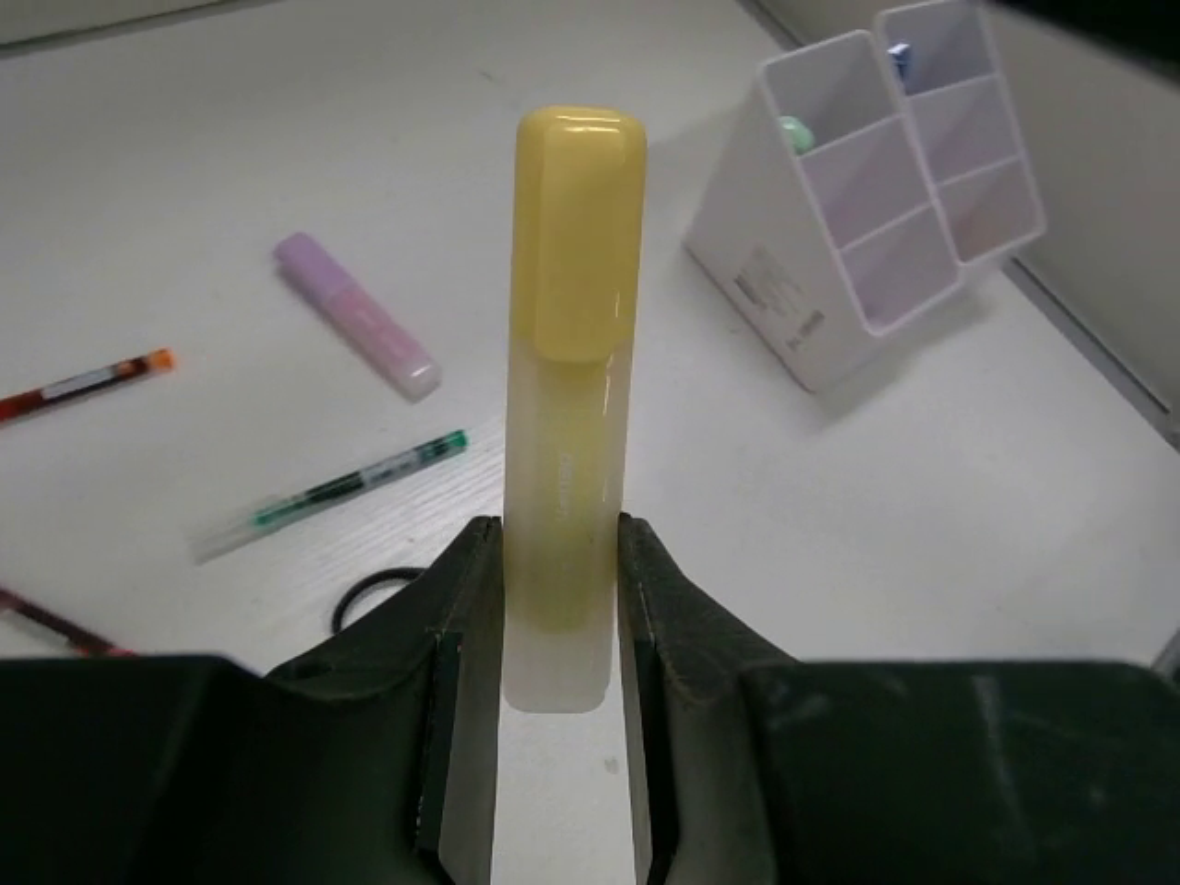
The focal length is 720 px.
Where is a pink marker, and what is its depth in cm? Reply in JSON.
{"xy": [321, 281], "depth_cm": 40.2}
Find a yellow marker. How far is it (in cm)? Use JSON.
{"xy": [579, 155], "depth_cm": 12.2}
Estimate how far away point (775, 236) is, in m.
0.42
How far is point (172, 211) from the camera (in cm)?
41.4
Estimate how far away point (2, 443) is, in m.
0.34
